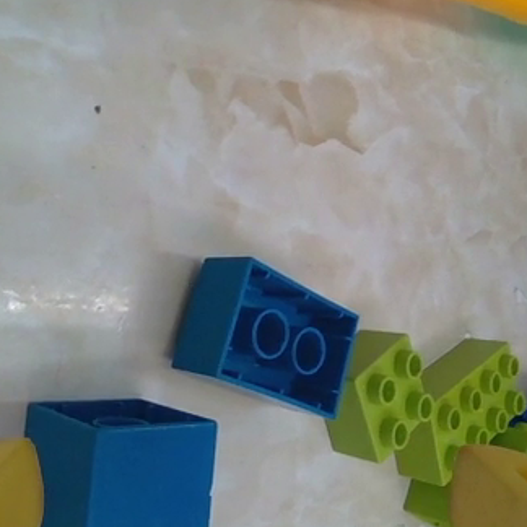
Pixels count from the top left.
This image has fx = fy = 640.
(1) If the photo is rotated 180 degrees, on which side of the lime brick at (384, 405) does the blue brick at (257, 332) appear, right or left?
Solution: right
(2) Suppose the camera were aimed squarely at the lime brick at (384, 405). Which way, left or right, should it pan to center the blue brick at (257, 332)?
Solution: left
